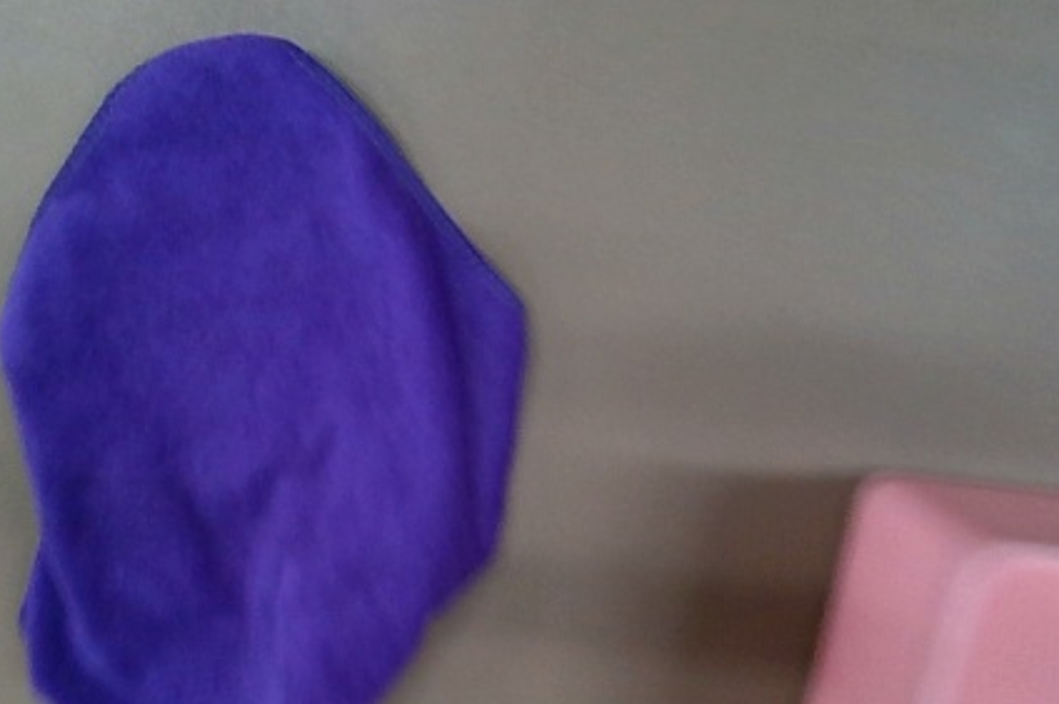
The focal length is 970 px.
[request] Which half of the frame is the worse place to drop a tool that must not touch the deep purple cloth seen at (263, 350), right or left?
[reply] left
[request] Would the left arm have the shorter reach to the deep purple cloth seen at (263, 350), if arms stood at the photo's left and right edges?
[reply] yes
